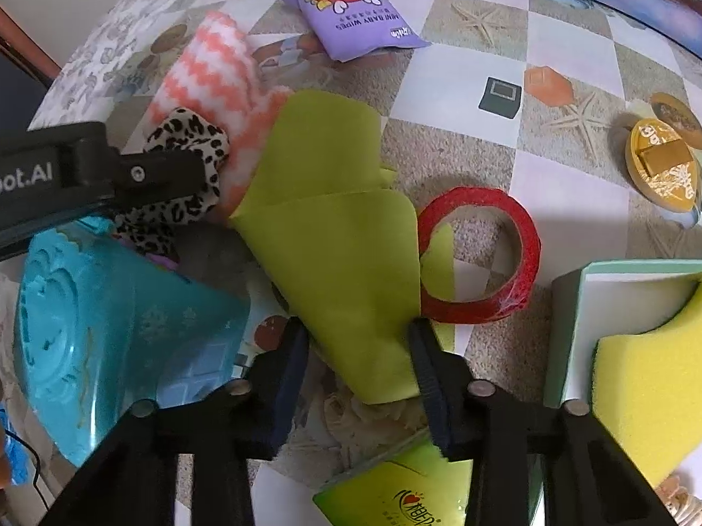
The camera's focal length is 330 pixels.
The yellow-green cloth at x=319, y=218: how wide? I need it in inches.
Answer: Roughly 2.2 inches
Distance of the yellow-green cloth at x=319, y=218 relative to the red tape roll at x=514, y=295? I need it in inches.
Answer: Roughly 3.0 inches
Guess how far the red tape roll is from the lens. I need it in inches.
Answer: Roughly 4.3 inches
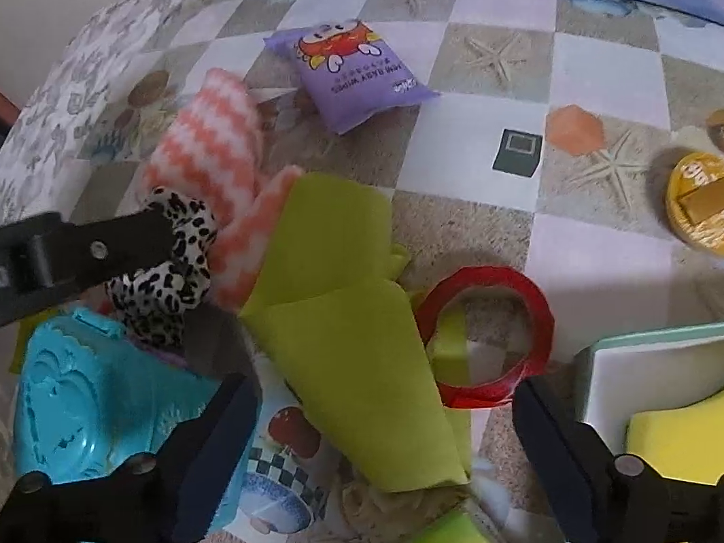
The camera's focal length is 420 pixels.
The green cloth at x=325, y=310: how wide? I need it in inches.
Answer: Roughly 2.1 inches
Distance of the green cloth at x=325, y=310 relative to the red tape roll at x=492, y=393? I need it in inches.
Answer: Roughly 2.7 inches
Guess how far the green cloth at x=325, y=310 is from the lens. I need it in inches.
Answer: Roughly 6.0 inches
